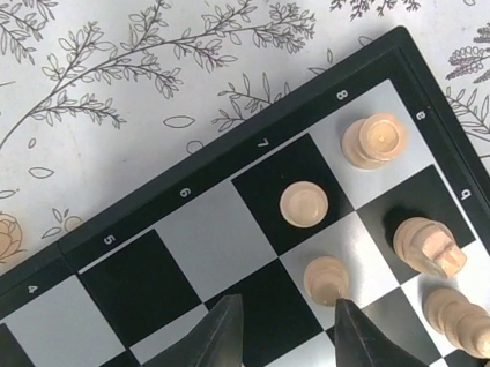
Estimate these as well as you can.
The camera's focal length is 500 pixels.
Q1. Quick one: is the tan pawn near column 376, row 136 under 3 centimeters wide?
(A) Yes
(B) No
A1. (A) Yes

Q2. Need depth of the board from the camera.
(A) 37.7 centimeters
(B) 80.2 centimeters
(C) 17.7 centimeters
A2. (C) 17.7 centimeters

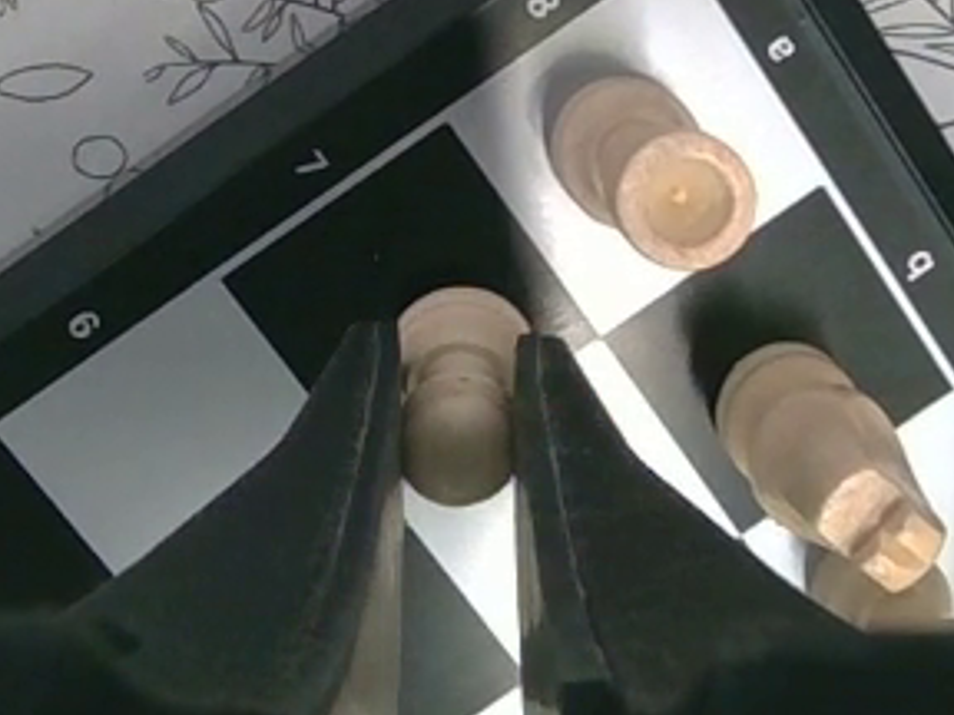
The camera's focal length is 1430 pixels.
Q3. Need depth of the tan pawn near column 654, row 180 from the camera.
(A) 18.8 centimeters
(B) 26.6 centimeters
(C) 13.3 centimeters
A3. (C) 13.3 centimeters

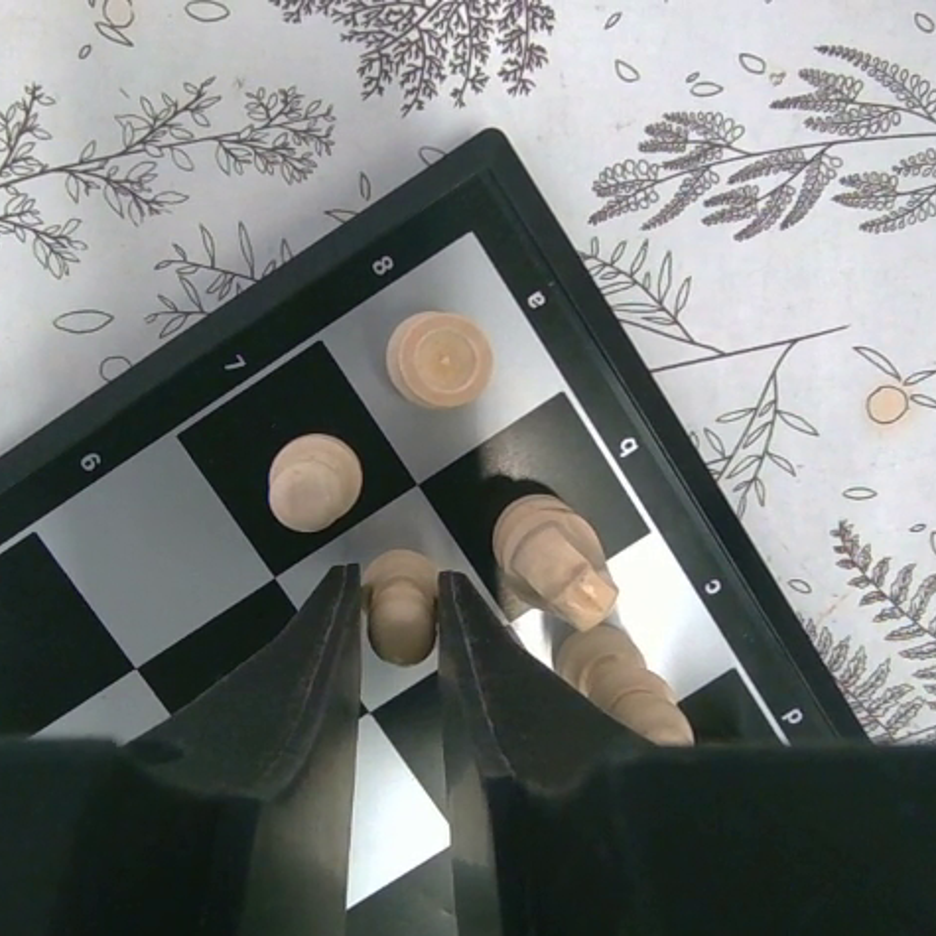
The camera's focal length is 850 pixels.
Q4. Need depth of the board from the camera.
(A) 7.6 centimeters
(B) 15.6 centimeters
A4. (B) 15.6 centimeters

